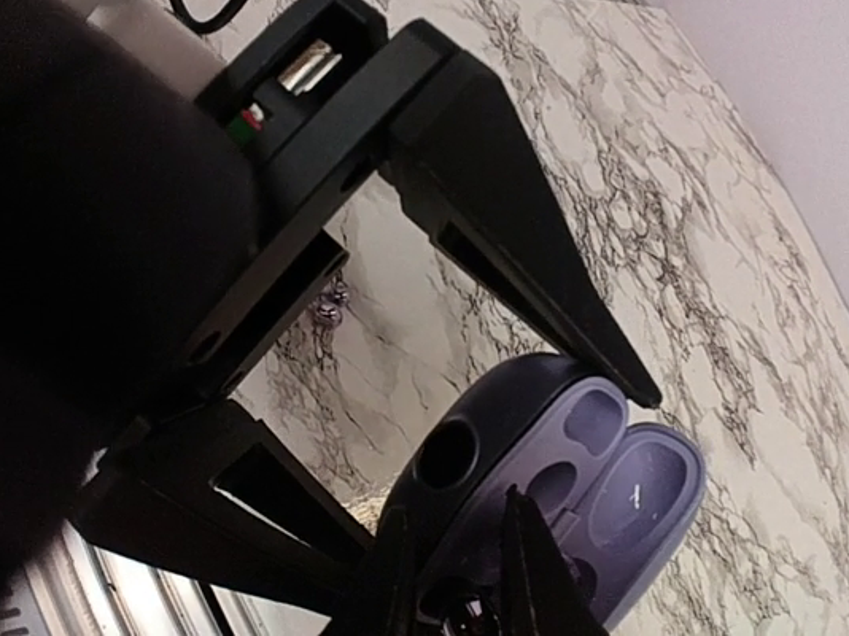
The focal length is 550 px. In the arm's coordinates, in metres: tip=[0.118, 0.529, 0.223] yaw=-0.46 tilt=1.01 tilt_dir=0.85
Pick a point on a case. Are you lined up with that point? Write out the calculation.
Case: at (584, 430)
Where the gripper would land if lowered straight down: (449, 528)
Gap right in the image ≈ 0.026 m
Gap up in the image ≈ 0.019 m
Image right, in the arm's axes = (cos(yaw), sin(yaw)) = (cos(-0.46), sin(-0.46)) = (0.896, -0.444)
Image up, in the arm's axes = (-sin(yaw), cos(yaw)) = (0.444, 0.896)
Move = gap right * image right + gap up * image up = 0.026 * (0.896, -0.444) + 0.019 * (0.444, 0.896) = (0.032, 0.005) m
New position = tip + move = (0.118, 0.529) + (0.032, 0.005) = (0.150, 0.534) m
Distance to move = sqrt(0.032^2 + 0.005^2) = 0.032 m
Lined up (within 0.02 m)? 0.032 >= 0.02, so no
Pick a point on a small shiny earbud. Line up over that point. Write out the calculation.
Small shiny earbud: at (469, 617)
Where the gripper would land if lowered straight down: (449, 528)
Gap right in the image ≈ 0.006 m
Gap up in the image ≈ -0.018 m
Image right, in the arm's axes = (cos(yaw), sin(yaw)) = (cos(-0.46), sin(-0.46)) = (0.896, -0.444)
Image up, in the arm's axes = (-sin(yaw), cos(yaw)) = (0.444, 0.896)
Move = gap right * image right + gap up * image up = 0.006 * (0.896, -0.444) + (-0.018) * (0.444, 0.896) = (-0.003, -0.019) m
New position = tip + move = (0.118, 0.529) + (-0.003, -0.019) = (0.115, 0.510) m
Distance to move = sqrt((-0.003)^2 + (-0.019)^2) = 0.019 m
Lined up to begin with (within 0.02 m)? 0.019 < 0.02, so yes
